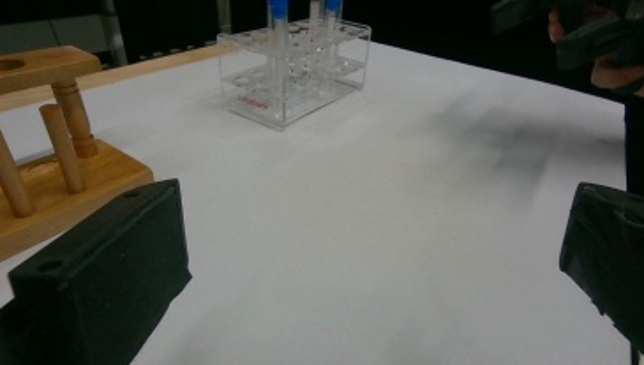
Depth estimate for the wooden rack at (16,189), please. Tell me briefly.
216 millimeters.
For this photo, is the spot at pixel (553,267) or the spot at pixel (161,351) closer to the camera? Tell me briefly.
The spot at pixel (161,351) is nearer the lens.
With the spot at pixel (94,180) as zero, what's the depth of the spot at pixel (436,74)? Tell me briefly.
I'd say 278 millimeters.
